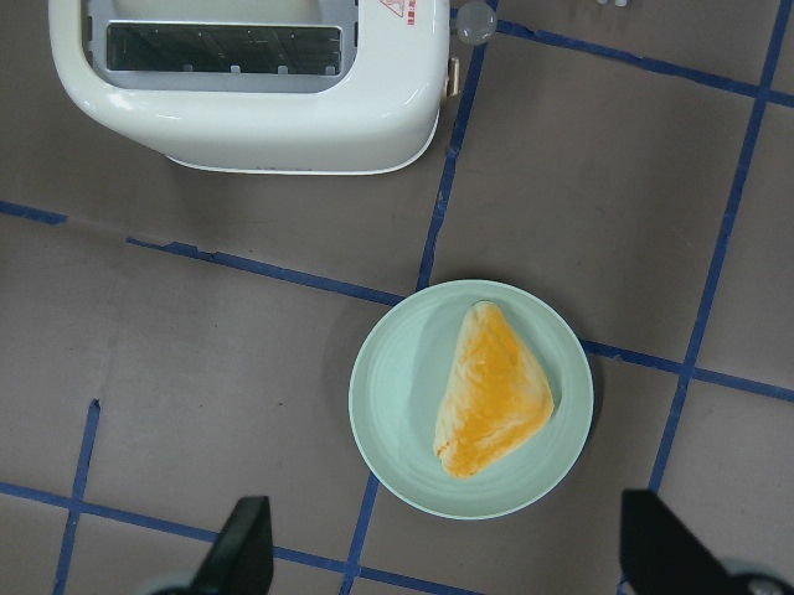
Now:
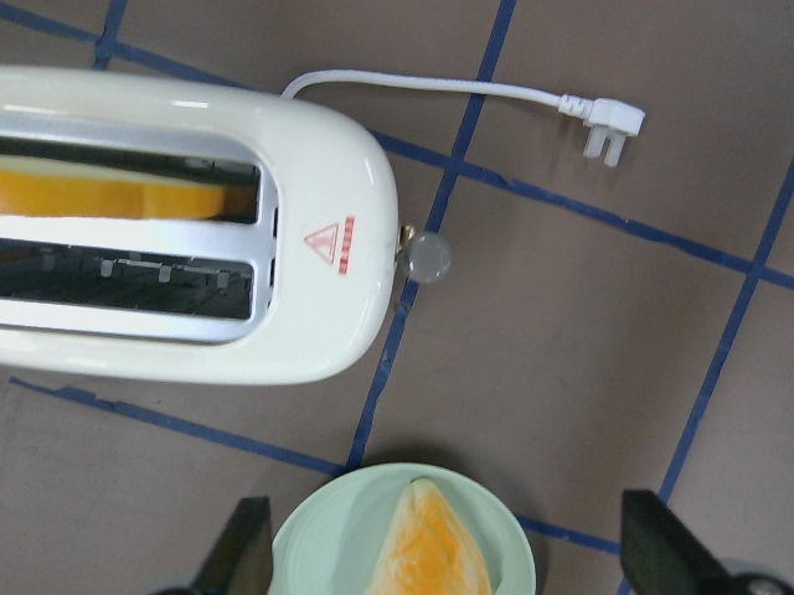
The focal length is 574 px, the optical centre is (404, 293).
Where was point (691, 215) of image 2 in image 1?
[698, 49]
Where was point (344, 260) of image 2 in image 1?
[411, 13]
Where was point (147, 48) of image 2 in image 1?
out of view
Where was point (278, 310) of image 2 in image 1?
[362, 59]
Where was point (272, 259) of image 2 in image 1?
[355, 22]
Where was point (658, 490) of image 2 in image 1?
[699, 301]
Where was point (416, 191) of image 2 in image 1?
[455, 49]
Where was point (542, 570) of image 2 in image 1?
[599, 388]
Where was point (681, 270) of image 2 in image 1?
[695, 99]
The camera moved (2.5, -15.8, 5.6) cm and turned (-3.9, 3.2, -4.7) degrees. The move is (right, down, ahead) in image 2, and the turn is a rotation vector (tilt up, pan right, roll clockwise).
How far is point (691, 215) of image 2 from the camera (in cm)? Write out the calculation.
Same point in image 1: (698, 49)
Lens distortion: small
Corrected for the turn = (698, 49) rotated by (3.9, -3.2, 4.7) degrees = (687, 33)
Shift in y = 33 - 215 = -182 px
Pixels from centre = 33 - 293 = -260 px
Depth = (focal length * move down - pixels from centre * move ahead) / shift = (574 * (-15.8) - (-260) * 5.6) / (-182) = (-9069.2 - (-1456)) / (-182) = -7613.2 / (-182) = 41.8 cm
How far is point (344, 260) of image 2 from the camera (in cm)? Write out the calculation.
Same point in image 1: (411, 13)
Lens distortion: small
Corrected for the turn = (411, 13) rotated by (3.9, -3.2, 4.7) degrees = (404, -37)
Shift in y = -37 - 260 = -297 px
Pixels from centre = -37 - 293 = -330 px
Depth = (focal length * move down - pixels from centre * move ahead) / shift = (574 * (-15.8) - (-330) * 5.6) / (-297) = (-9069.2 - (-1848)) / (-297) = -7221.2 / (-297) = 24.3 cm
